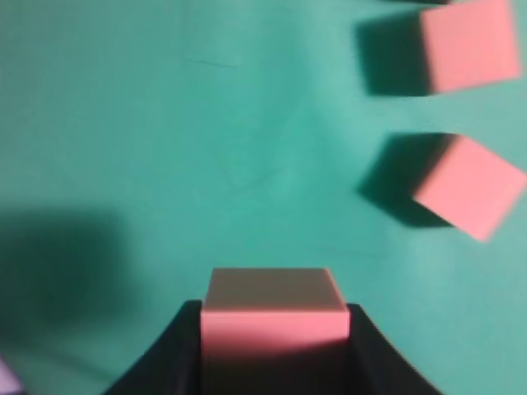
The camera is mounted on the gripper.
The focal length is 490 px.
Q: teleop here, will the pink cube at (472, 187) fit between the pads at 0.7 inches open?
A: no
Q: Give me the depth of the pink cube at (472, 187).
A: 7.2 inches
